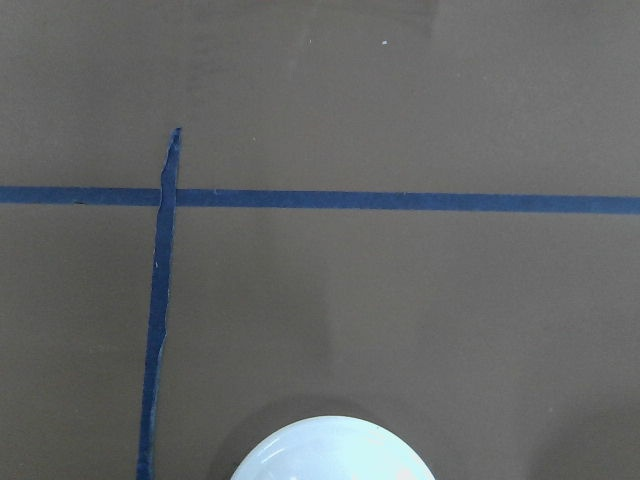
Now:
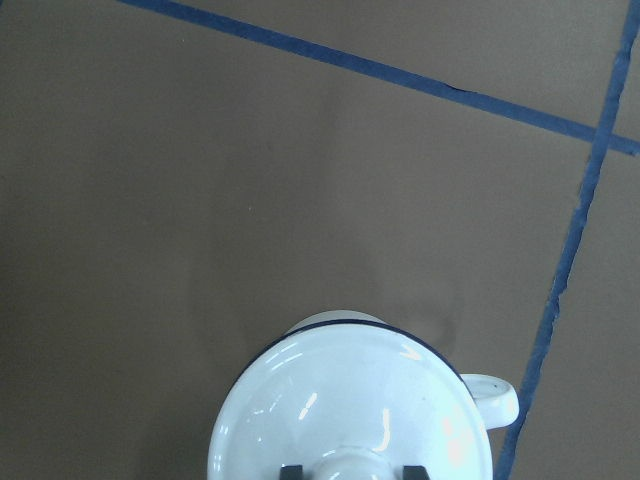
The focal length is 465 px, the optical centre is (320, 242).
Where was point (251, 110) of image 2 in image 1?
[512, 291]
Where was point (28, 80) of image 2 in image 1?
[235, 332]
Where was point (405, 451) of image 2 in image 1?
out of view
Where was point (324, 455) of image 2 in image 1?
out of view
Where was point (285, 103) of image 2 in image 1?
[547, 272]
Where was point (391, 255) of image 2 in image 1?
out of view
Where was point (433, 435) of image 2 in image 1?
out of view
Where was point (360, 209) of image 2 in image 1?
out of view
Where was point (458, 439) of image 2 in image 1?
out of view
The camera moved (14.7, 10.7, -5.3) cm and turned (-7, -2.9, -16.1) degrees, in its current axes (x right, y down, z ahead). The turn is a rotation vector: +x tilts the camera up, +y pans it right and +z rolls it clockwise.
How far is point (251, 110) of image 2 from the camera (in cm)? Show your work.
Same point in image 1: (512, 291)
Lens distortion: small
Corrected for the turn = (512, 291) rotated by (7, 2.9, 16.1) degrees = (524, 290)
Disparity in x = 524 - 251 = 273 px
Pixels from centre = 524 - 320 = 204 px
Depth = (focal length * move right - pixels from centre * move ahead) / disparity = (465 * 14.7 - 204 * (-5.3)) / 273 = (6835.5 - (-1081.2)) / 273 = 7916.7 / 273 = 29.0 cm
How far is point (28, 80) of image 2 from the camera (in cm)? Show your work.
Same point in image 1: (235, 332)
Lens distortion: small
Corrected for the turn = (235, 332) rotated by (7, 2.9, 16.1) degrees = (247, 251)
Disparity in x = 247 - 28 = 219 px
Pixels from centre = 247 - 320 = -73 px
Depth = (focal length * move right - pixels from centre * move ahead) / disparity = (465 * 14.7 - (-73) * (-5.3)) / 219 = (6835.5 - 386.9) / 219 = 6448.6 / 219 = 29.4 cm
